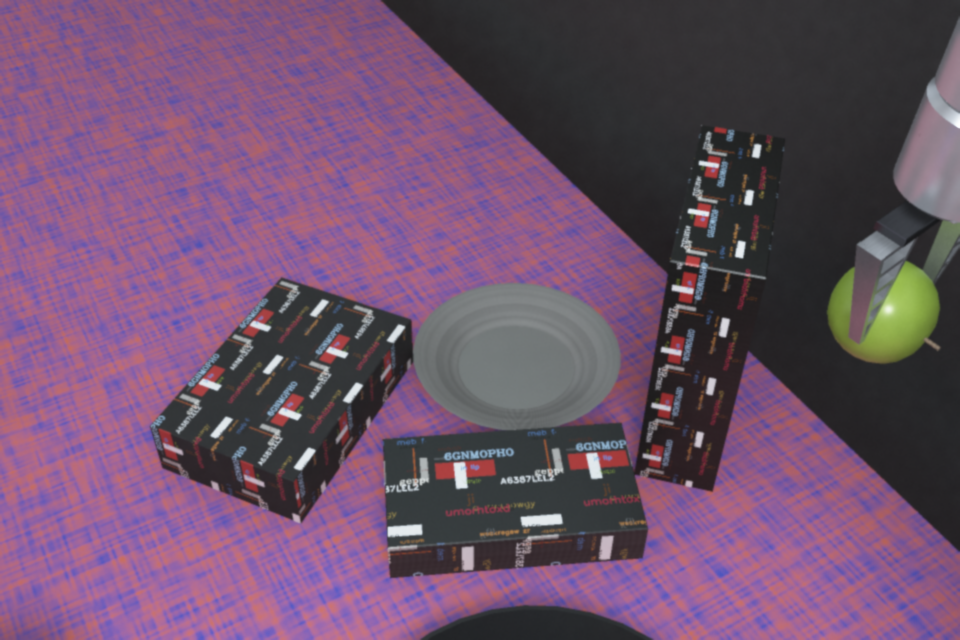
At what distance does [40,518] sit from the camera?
79.6 cm

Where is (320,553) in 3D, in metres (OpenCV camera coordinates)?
(-0.112, 0.164, 0.776)

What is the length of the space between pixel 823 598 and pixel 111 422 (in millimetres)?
544

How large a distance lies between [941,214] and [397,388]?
45.4 centimetres

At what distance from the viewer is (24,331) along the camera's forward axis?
3.065 feet

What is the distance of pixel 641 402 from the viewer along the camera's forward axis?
882 millimetres

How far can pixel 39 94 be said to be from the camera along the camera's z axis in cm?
119.9

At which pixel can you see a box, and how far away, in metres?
(285, 398), 0.815 metres

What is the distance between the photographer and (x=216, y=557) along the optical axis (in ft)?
2.536

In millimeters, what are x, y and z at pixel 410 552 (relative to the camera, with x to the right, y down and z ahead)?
(-47, 156, 742)

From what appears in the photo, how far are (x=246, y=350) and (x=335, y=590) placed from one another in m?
0.204

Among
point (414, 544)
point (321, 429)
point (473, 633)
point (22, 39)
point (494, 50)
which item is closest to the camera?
point (473, 633)

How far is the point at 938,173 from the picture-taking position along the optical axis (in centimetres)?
56.1

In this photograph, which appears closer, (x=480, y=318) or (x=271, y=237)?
(x=480, y=318)

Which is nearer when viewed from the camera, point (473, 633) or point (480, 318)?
point (473, 633)

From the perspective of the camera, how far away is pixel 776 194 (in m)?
0.733

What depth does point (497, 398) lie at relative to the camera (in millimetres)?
879

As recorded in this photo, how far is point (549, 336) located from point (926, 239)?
1.010 ft
